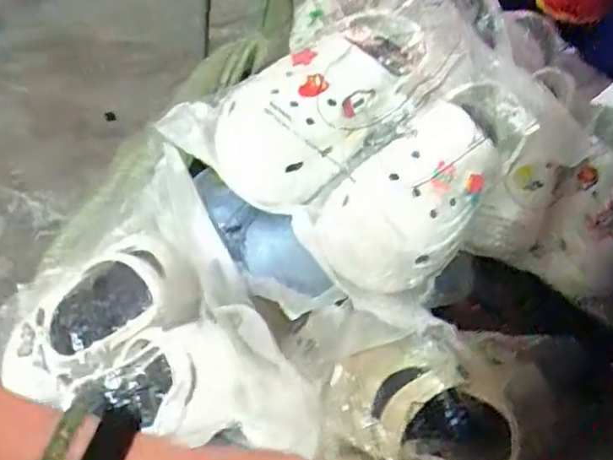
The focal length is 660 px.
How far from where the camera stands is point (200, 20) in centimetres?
128.2

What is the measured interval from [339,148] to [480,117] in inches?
5.64

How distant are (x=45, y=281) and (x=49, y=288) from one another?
1.7 centimetres

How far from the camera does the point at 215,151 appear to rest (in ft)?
1.863

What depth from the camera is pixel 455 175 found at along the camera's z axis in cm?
55.9

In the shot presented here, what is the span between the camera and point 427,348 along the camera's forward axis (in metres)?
0.542

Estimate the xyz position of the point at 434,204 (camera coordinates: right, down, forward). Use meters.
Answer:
(0.108, -0.021, 0.557)

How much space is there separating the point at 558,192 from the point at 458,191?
187 mm

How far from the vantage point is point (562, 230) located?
27.52 inches

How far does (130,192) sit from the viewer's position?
0.653 meters

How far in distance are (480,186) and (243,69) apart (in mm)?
258

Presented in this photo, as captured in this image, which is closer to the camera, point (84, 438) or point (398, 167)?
point (84, 438)

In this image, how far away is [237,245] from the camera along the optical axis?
24.38 inches

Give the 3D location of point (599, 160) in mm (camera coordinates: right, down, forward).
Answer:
(303, -72, 683)

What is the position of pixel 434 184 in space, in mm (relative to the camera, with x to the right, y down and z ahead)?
(107, -38, 551)

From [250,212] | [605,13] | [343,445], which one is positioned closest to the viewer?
[343,445]

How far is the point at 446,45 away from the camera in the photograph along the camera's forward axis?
0.641 m

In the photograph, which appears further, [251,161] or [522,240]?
[522,240]

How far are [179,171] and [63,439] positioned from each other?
1.172 feet

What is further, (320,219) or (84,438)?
(320,219)

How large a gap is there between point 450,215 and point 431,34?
19.6 cm

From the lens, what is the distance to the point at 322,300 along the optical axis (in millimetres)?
564

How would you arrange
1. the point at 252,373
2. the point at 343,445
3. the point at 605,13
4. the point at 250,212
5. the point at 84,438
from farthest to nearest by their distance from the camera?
the point at 605,13 > the point at 250,212 > the point at 252,373 > the point at 343,445 > the point at 84,438
